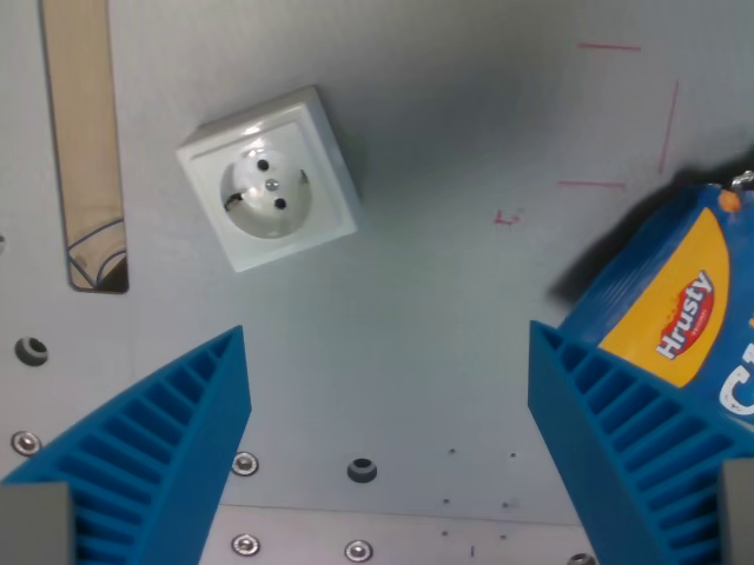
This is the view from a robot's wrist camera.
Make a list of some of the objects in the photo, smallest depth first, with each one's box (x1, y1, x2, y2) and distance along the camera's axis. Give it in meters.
white power socket: [177, 87, 361, 272]; 0.325 m
blue snack bag: [561, 173, 754, 424]; 0.350 m

